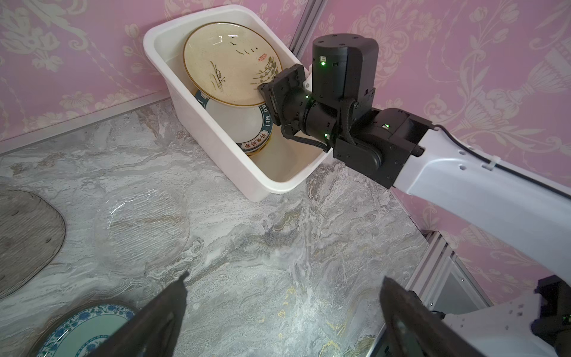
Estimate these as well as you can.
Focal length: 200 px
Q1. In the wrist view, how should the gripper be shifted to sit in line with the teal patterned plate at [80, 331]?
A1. Left: 308 millimetres / down: 250 millimetres

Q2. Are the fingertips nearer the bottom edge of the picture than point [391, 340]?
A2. No

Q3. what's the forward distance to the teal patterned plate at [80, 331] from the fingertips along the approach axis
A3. 116 millimetres

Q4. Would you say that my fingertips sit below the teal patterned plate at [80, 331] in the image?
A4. No

